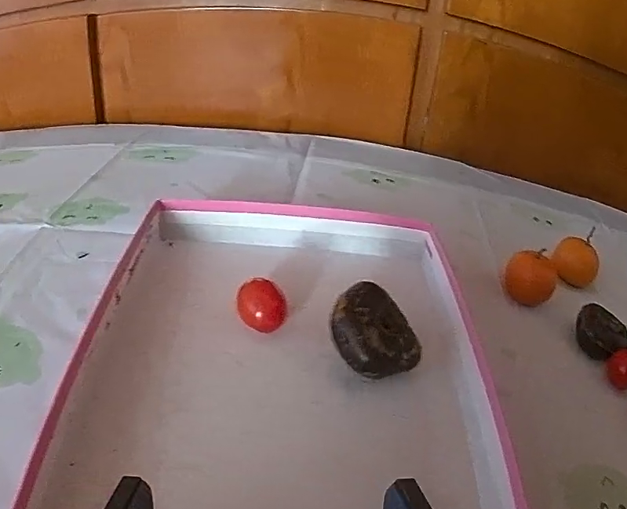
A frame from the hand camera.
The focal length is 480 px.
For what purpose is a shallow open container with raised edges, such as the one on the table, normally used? It is normally used to hold or carry items together.
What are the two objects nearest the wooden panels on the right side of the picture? Small orange citrus-like fruits.
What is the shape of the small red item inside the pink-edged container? It is a rounded oval.
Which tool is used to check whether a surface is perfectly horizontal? A spirit level.
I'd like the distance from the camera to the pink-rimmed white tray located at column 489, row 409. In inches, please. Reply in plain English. 7.8 inches or so.
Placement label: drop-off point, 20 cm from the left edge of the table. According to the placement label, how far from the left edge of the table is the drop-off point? 20 cm
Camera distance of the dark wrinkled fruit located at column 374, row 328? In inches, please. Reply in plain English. Maybe 8.9 inches.
